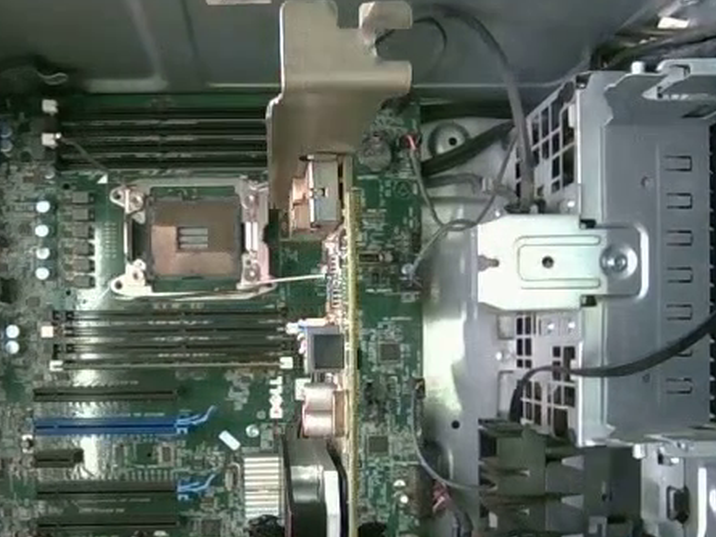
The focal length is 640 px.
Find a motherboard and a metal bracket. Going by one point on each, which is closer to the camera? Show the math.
Motherboard: at (150, 325), depth ≈ 39.6 cm
Metal bracket: at (539, 261), depth ≈ 32.1 cm
Comparison: 32.1 < 39.6
Closer to the camera: metal bracket
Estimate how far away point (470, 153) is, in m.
0.41
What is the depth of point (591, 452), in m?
0.32
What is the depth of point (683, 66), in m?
0.27
